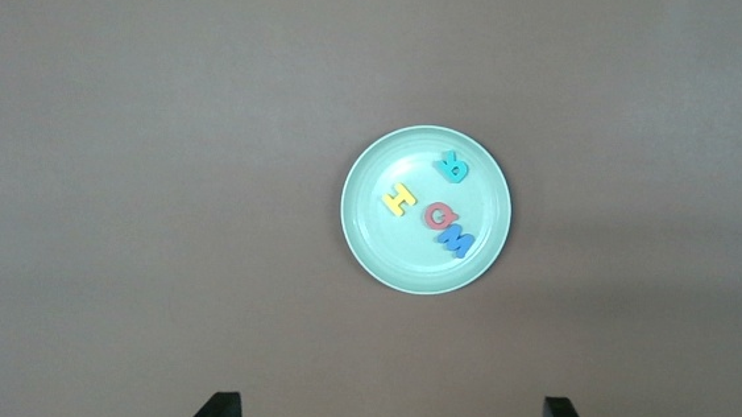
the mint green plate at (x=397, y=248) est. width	199 mm
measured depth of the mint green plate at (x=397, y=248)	628 mm
